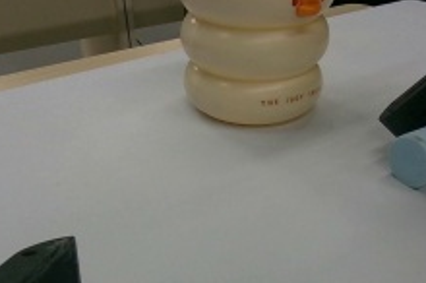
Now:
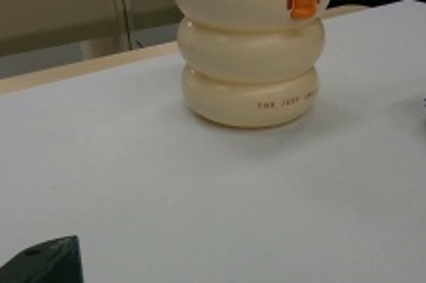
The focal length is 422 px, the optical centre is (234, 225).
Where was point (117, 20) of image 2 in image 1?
[116, 18]
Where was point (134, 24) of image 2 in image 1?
[134, 22]
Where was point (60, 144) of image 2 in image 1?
[63, 140]
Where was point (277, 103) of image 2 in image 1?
[281, 101]
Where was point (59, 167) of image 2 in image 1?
[61, 163]
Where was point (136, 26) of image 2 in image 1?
[136, 24]
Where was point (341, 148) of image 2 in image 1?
[345, 146]
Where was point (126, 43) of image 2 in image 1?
[126, 41]
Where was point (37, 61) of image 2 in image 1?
[37, 58]
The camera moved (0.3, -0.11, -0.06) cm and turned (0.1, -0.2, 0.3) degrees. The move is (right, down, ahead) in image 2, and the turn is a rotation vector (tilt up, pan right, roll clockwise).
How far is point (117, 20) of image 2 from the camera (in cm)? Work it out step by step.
In image 1: (116, 18)
Lens distortion: small
Corrected for the turn = (116, 18) rotated by (-0.1, 0.2, -0.3) degrees = (117, 20)
Shift in x = 117 - 117 = 0 px, too small to triangulate
Depth ≈ 164.0 cm
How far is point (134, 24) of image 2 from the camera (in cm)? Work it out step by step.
In image 1: (134, 22)
Lens distortion: small
Corrected for the turn = (134, 22) rotated by (-0.1, 0.2, -0.3) degrees = (135, 24)
Shift in x = 135 - 134 = 1 px, too small to triangulate
Depth ≈ 165.2 cm
